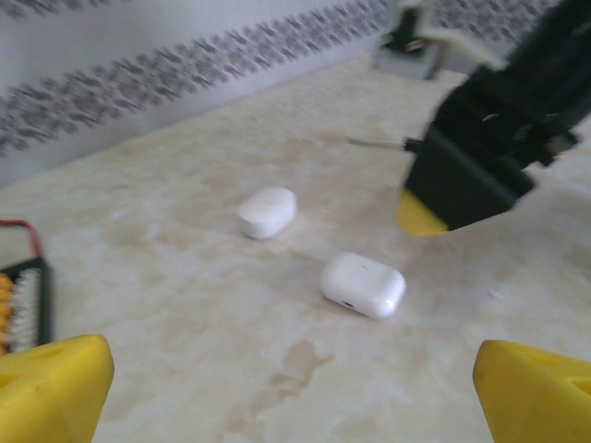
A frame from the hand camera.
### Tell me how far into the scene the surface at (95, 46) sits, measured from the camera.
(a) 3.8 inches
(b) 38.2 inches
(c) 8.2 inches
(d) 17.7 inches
d

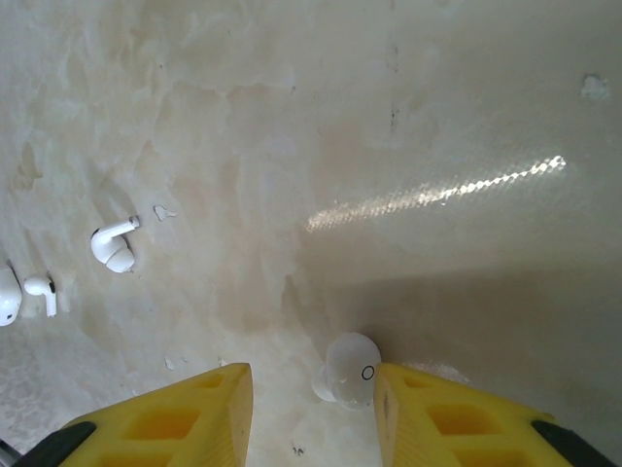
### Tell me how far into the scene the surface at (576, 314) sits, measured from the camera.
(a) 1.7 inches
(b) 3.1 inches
b

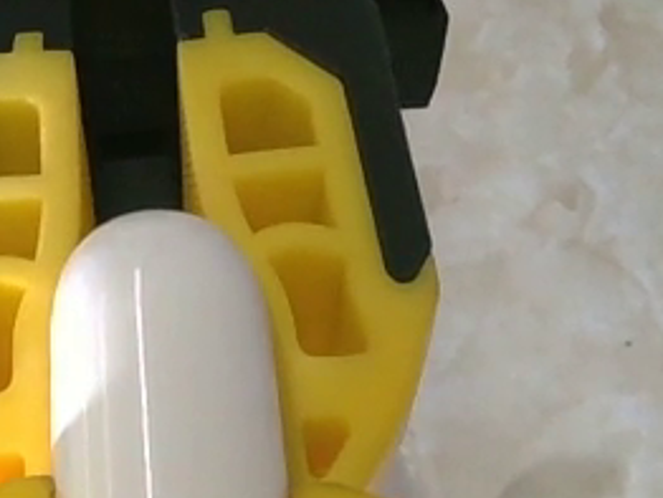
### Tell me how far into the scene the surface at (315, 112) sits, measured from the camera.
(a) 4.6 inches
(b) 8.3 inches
a

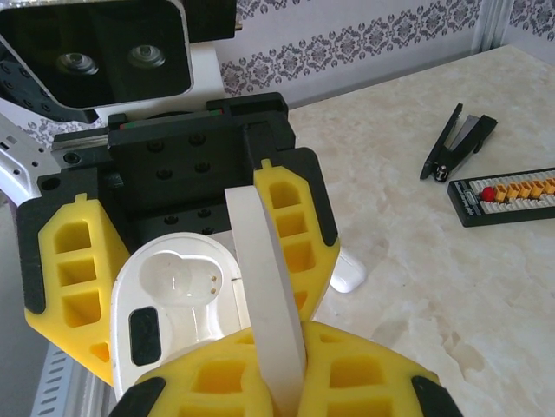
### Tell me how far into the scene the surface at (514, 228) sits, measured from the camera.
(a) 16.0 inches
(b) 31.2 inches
a

